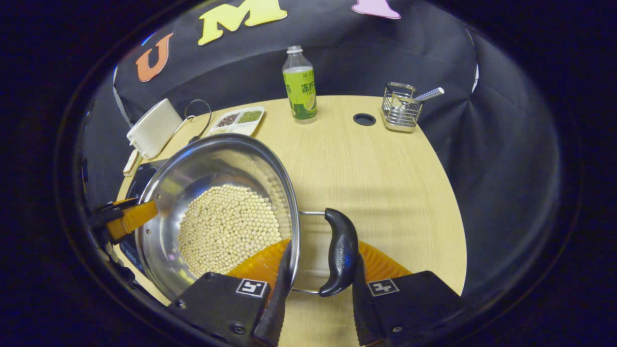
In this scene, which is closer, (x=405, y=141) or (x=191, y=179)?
(x=191, y=179)

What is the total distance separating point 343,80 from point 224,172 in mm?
536

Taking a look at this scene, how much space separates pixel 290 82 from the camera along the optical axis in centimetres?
28.0

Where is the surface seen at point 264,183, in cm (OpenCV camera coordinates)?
(-5.6, 1.4, 20.0)

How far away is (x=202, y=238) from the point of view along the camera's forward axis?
0.606 feet

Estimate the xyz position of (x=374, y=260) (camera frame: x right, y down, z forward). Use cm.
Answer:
(4.5, 6.9, 9.1)

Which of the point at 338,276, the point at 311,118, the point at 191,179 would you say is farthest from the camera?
the point at 311,118

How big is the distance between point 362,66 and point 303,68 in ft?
1.09

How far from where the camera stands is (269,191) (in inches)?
7.86

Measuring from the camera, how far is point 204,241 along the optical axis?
0.18m

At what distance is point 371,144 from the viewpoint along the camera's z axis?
0.30 metres

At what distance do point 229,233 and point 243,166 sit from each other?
106mm

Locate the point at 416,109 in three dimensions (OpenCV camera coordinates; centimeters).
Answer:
(22.0, -15.3, 25.5)

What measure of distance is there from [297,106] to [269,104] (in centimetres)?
19.0

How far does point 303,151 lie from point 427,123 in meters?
0.62

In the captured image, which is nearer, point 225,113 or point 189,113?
point 225,113

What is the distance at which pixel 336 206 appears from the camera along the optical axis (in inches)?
9.17

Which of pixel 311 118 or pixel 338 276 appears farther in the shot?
pixel 311 118

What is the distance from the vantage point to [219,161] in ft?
0.71

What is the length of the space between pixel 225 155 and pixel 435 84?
733mm

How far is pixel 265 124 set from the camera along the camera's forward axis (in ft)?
1.30

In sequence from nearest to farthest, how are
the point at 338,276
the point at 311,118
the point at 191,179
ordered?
the point at 338,276
the point at 191,179
the point at 311,118

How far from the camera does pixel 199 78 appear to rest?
0.45 metres
